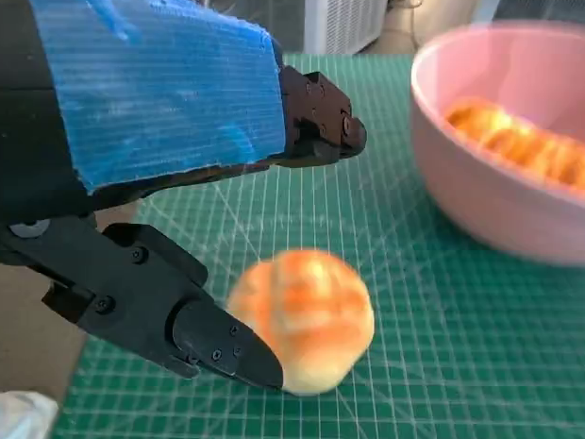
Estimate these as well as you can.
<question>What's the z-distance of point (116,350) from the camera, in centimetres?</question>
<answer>around 21.0 centimetres</answer>
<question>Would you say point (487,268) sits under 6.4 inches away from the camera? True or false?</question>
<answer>false</answer>
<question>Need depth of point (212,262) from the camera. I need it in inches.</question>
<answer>around 9.9 inches</answer>
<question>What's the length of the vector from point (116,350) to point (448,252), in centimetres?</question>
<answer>around 22.2 centimetres</answer>
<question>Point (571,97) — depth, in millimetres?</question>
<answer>around 282 millimetres</answer>
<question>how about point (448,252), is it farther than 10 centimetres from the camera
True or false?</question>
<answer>true</answer>
